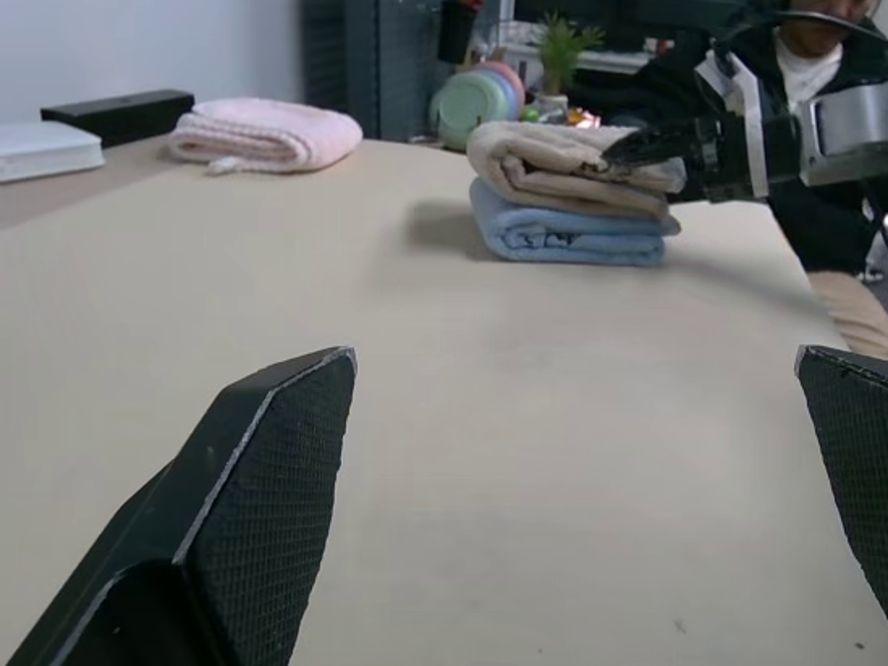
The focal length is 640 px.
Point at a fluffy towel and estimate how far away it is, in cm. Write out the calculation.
Location: (249, 133)
Edge pixels: (170, 135), (361, 135)
Apparent span = 361 - 170 = 191 px
Actual span: about 19.1 cm
Depth = focal length * actual span / apparent span = 640 * 19.1 / 191 = 64.0 cm
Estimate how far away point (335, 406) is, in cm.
9.5
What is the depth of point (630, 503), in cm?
25.6
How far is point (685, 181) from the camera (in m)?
0.49
